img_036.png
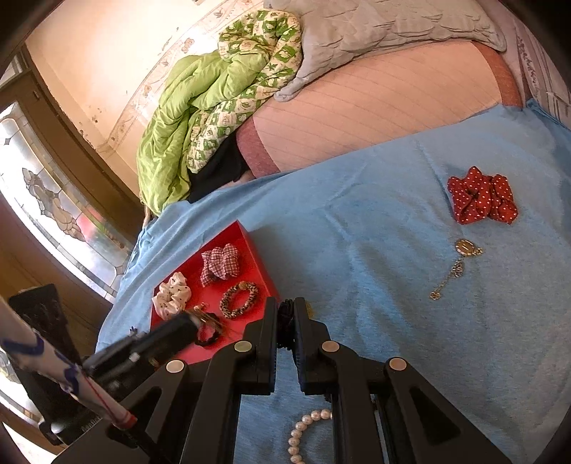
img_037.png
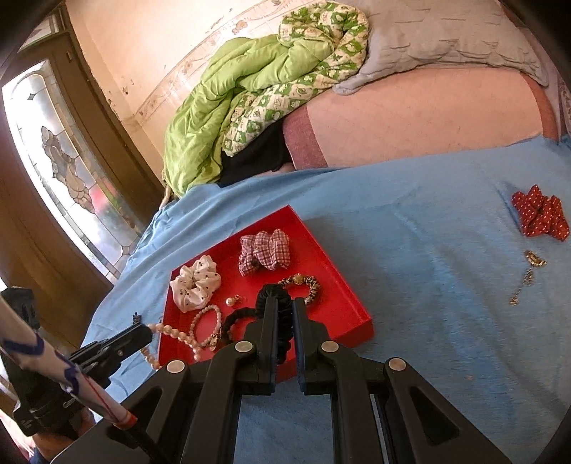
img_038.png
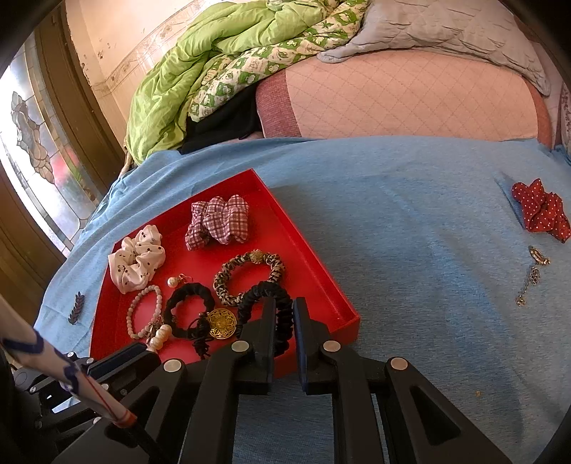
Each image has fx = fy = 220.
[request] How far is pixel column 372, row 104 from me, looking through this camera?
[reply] approximately 0.336 m
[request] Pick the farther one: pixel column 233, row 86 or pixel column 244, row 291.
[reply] pixel column 233, row 86
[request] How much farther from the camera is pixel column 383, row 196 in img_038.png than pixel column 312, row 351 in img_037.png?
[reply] 0.141 m
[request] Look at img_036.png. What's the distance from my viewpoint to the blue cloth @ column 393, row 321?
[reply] approximately 0.178 m
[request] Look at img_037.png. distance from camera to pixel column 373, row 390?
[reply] approximately 0.063 m
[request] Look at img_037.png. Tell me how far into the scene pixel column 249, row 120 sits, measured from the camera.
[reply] approximately 0.502 m
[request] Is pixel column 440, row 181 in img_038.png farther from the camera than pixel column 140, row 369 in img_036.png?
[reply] yes
